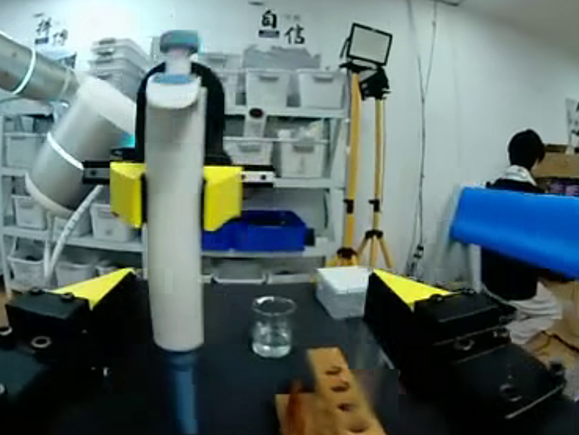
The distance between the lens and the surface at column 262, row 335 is 48 centimetres.
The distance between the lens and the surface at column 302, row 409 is 29 centimetres.
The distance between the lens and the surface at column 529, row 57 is 269 centimetres.
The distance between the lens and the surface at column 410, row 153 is 257 centimetres.
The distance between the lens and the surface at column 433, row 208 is 269 centimetres.
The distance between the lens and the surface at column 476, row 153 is 270 centimetres.
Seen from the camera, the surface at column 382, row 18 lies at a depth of 237 centimetres.
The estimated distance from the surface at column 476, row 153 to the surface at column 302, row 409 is 306 centimetres.
